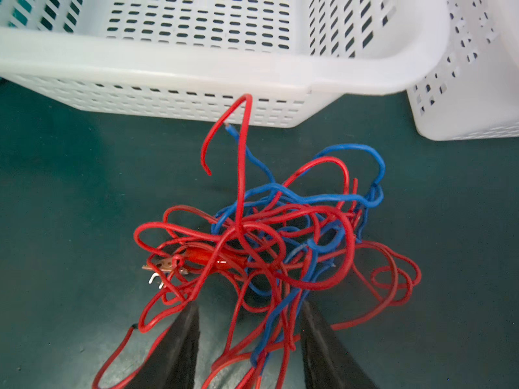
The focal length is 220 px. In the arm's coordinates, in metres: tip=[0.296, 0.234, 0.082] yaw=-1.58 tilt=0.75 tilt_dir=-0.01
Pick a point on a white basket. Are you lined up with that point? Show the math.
White basket: at (163, 64)
Spot straight below the gripper: (247, 290)
Gap right in the picture ~ -0.032 m
Gap up in the picture ~ 0.087 m
Picture right, in the arm's axes = (cos(yaw), sin(yaw)) = (cos(-1.58), sin(-1.58)) = (-0.009, -1.000)
Picture up, in the arm's axes = (-sin(yaw), cos(yaw)) = (1.000, -0.009)
Move = gap right * picture right + gap up * picture up = -0.032 * (-0.009, -1.000) + 0.087 * (1.000, -0.009) = (0.087, 0.031) m
Target = tip + move = (0.296, 0.234) + (0.087, 0.031) = (0.383, 0.265) m
Distance to move = sqrt(0.087**2 + 0.031**2) = 0.092 m
Lined up (within 0.02 m)? 0.092 >= 0.02, so no
